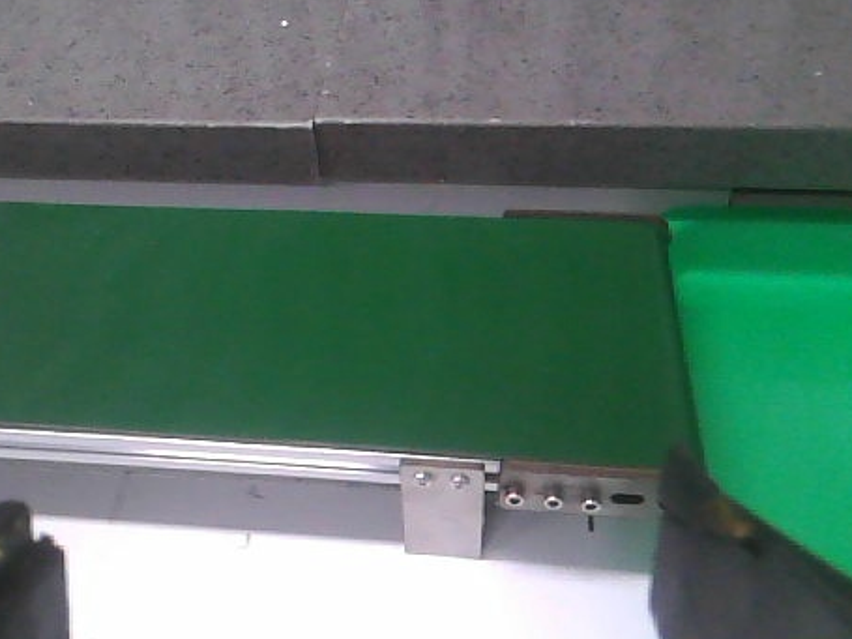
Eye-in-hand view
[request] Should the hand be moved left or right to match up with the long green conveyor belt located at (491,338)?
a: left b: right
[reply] b
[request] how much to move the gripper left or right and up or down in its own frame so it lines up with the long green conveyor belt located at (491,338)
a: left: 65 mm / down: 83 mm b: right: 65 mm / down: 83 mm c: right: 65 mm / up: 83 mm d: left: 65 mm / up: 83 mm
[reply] b
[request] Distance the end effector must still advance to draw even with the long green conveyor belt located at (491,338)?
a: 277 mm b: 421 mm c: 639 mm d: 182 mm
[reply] a
